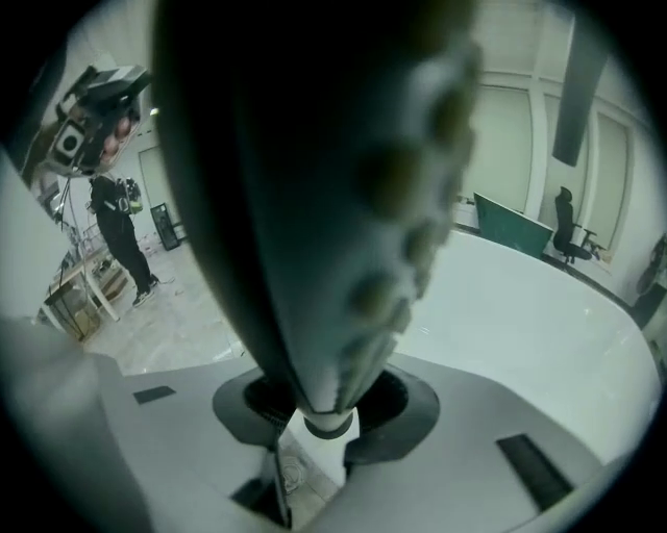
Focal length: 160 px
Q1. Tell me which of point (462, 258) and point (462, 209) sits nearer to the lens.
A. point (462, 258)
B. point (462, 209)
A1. A

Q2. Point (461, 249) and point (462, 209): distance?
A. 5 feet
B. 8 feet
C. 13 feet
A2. B

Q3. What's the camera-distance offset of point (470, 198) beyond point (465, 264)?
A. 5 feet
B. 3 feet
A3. A

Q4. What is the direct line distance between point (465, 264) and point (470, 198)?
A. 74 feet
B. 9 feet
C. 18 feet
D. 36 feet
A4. B

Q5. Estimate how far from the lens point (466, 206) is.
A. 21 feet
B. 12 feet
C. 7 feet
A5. C

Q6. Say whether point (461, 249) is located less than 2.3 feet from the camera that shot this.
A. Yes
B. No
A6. A

